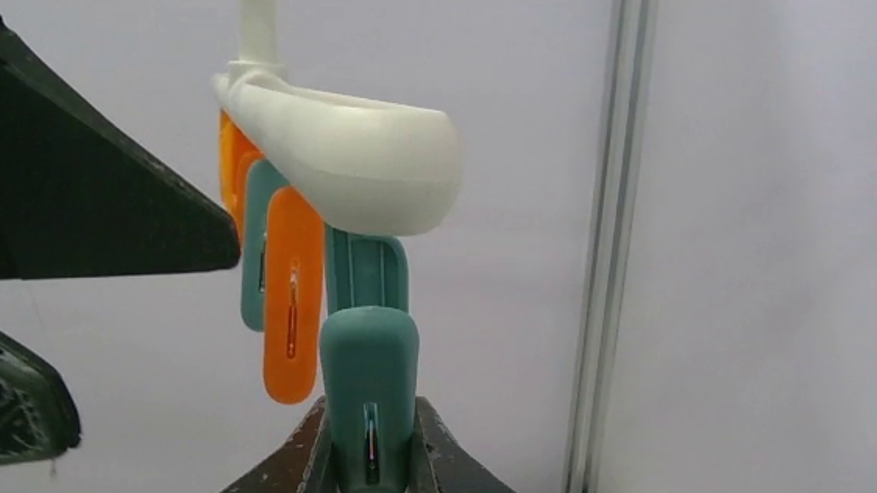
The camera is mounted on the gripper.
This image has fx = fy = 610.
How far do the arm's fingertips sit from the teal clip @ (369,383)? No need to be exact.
4 centimeters
